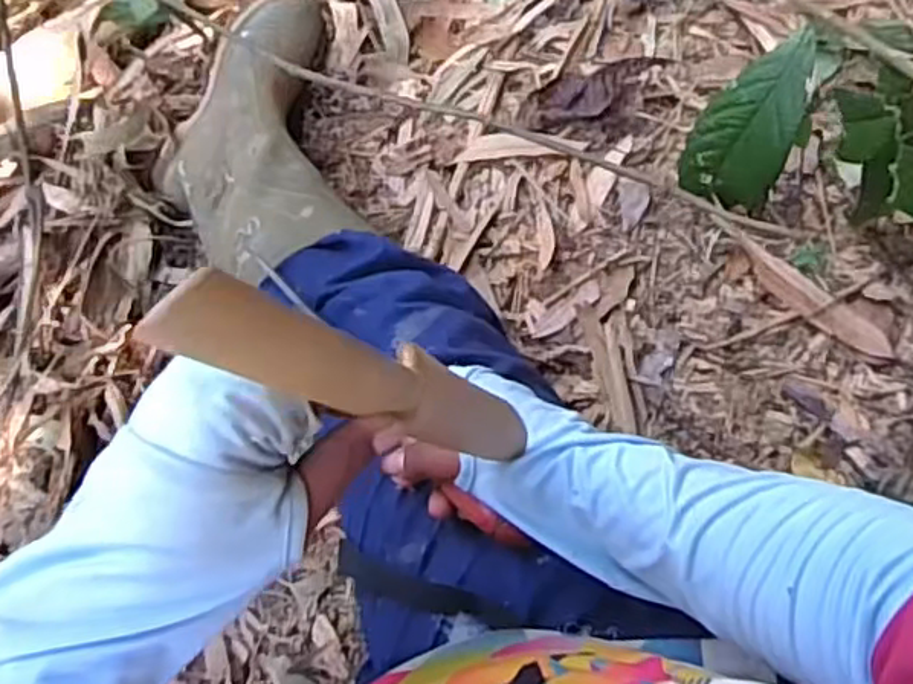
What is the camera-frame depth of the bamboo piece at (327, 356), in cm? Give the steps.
Edges: (160, 300), (525, 430)
Physical span parallel to the image plane ≈ 16.1 cm
Span in the image = √((525 − 160)² + (430 − 300)²) = 387 px
Focal length ≈ 880 px
Depth = focal length × physical span ÷ span in the image = 880 × 16.1 ÷ 387 = 36.6 cm
